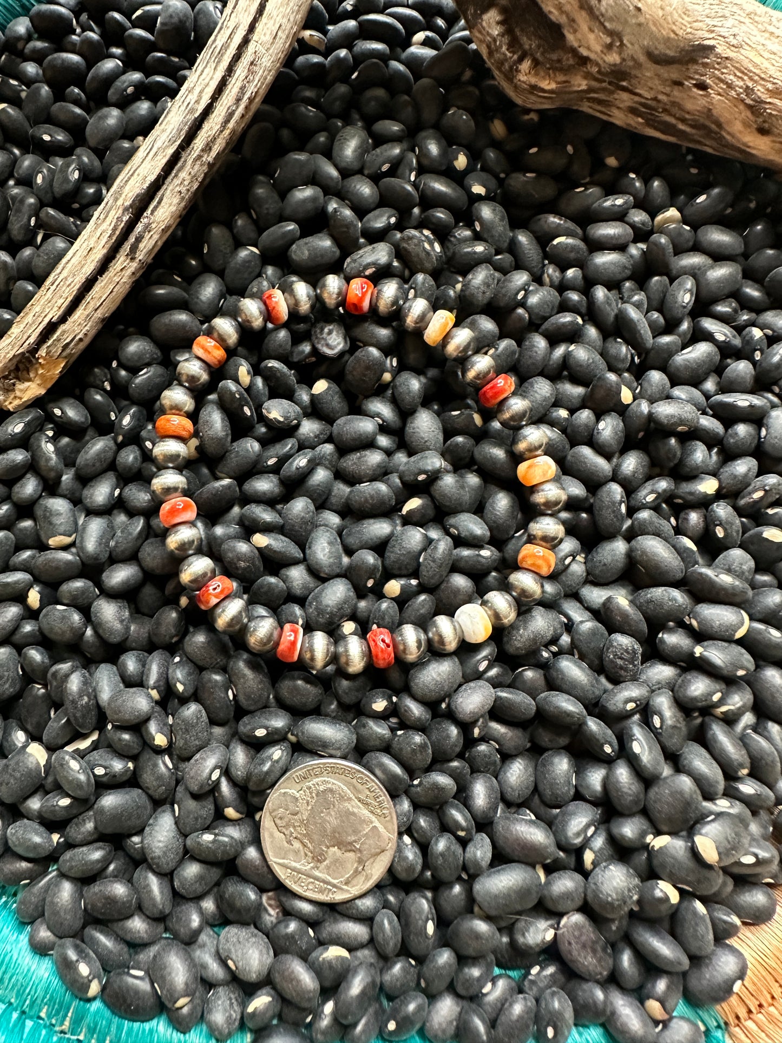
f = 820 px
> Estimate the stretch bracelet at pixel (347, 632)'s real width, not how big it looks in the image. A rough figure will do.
Around 6 cm.
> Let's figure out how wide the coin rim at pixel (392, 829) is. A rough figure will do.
Around 2 cm.
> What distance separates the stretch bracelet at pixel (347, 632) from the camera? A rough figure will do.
Around 12 cm.
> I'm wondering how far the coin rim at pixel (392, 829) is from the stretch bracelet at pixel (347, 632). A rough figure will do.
Around 3 cm.
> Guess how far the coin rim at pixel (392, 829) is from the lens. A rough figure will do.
Around 12 cm.
